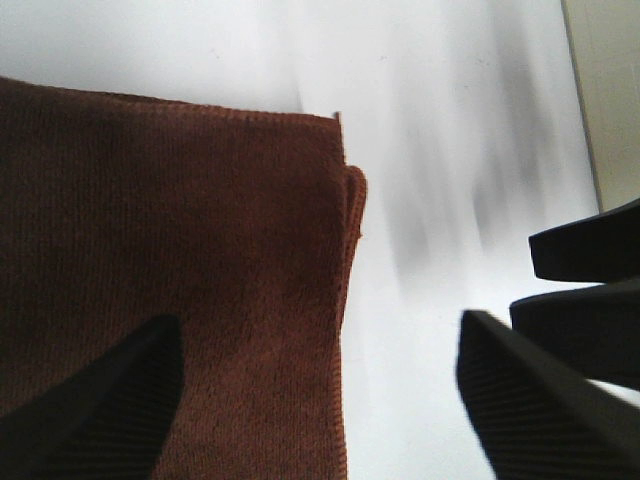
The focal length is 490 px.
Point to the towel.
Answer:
(171, 241)

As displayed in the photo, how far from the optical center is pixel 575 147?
1.161ft

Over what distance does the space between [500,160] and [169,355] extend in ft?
0.819

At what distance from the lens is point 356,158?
23.7 cm

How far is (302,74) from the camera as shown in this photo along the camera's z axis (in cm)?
22.2

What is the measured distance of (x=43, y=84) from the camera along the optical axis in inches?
6.40

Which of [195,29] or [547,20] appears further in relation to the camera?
[547,20]

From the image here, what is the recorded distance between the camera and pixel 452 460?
261mm

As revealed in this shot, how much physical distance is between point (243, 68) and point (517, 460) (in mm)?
169

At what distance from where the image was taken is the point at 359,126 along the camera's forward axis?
9.42 inches

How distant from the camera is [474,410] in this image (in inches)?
4.41

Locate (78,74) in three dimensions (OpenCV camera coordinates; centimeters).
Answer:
(-8.1, -4.9, 16.9)

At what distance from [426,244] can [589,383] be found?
0.176 m

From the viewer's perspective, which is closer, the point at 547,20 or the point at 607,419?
the point at 607,419

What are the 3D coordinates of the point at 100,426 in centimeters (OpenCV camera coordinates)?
(-3.4, 3.3, 7.9)

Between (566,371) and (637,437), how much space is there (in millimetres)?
21

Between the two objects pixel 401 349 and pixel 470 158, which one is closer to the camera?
pixel 401 349

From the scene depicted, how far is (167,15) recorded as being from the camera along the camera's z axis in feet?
0.618
